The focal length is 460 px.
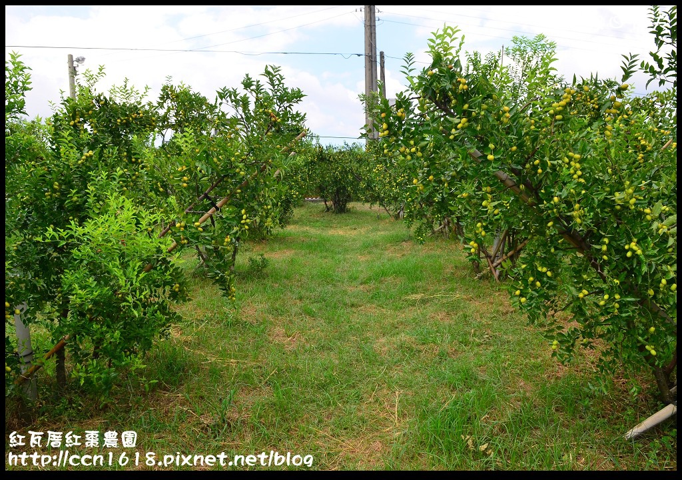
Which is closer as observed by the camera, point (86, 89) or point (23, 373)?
point (23, 373)

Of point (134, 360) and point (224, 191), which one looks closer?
point (134, 360)

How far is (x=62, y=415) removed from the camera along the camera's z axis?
255cm

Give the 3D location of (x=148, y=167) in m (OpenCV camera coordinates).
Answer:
(-1.44, -0.55, 3.43)

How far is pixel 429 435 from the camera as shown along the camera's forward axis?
94.3 inches

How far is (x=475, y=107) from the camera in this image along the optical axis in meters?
2.17

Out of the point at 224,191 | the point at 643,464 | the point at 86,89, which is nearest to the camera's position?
the point at 643,464

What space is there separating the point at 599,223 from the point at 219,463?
7.11 feet

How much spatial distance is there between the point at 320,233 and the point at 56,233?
24.8 ft

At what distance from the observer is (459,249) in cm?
725

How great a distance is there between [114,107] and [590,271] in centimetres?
447

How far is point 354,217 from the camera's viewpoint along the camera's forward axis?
13.2 meters

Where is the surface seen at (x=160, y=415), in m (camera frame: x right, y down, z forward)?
(-1.04, 1.01, 2.64)

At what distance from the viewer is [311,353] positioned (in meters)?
3.55

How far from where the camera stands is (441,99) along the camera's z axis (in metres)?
2.31

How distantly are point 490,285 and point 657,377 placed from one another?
9.48ft

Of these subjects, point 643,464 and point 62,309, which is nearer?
point 643,464

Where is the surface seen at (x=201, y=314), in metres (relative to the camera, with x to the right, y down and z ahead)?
(-1.32, 0.70, 4.34)

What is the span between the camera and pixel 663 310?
2141 mm

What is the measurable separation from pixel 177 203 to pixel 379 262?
3.87 m

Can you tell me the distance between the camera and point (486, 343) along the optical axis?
3619 millimetres

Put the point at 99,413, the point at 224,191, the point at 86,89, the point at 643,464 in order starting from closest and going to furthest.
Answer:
the point at 643,464, the point at 99,413, the point at 224,191, the point at 86,89

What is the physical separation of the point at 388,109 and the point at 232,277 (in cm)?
159
